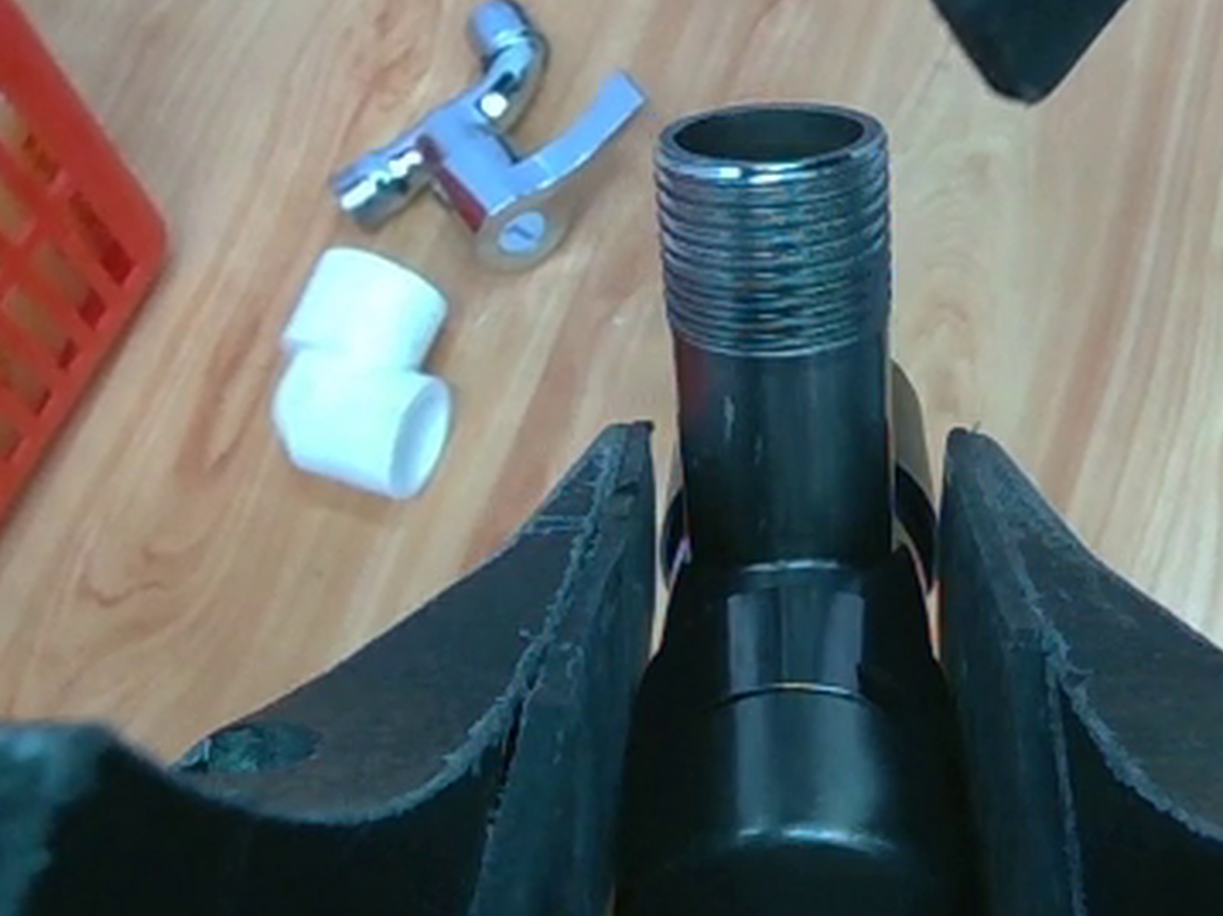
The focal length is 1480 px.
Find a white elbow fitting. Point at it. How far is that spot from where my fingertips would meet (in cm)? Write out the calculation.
Where the fingertips would meet: at (801, 464), depth ≈ 14.9 cm
White elbow fitting: at (360, 398), depth ≈ 38.6 cm
Ahead = object depth - fingertip depth = 38.6 - 14.9 = 23.7 cm
Right of the fingertips ≈ -11.7 cm
Down from the fingertips ≈ 1.1 cm
Total distance = √(ahead² + right² + down²) = √(23.7² + (-11.7)² + 1.1²) = 26.5 cm
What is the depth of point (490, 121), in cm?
43.8
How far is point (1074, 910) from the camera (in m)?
0.082
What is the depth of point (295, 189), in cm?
45.7
